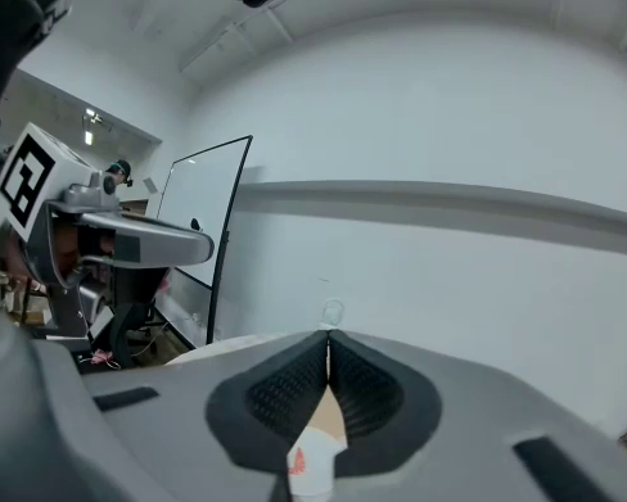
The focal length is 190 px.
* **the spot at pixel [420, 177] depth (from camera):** 67.9 cm.
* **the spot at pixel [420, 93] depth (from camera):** 69.6 cm.
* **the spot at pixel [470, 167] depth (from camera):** 57.8 cm.
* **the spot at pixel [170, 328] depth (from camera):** 169.3 cm.
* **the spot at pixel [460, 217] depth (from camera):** 70.7 cm.
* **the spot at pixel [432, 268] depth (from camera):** 75.4 cm.
